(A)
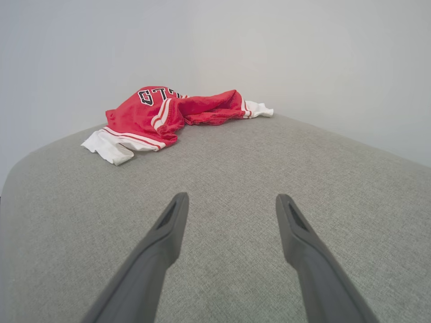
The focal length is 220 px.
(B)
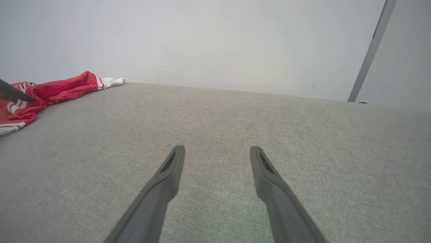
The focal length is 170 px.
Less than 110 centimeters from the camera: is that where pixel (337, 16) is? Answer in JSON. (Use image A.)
{"answer": true}
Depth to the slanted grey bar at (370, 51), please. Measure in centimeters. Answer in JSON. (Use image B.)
{"answer_cm": 40.7}
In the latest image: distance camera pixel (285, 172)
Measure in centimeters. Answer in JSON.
{"answer_cm": 16.8}
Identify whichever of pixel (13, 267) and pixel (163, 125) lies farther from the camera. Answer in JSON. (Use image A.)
{"answer": "pixel (163, 125)"}
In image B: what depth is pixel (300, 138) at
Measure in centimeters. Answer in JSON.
{"answer_cm": 20.9}
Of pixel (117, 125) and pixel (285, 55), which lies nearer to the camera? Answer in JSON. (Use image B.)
{"answer": "pixel (117, 125)"}
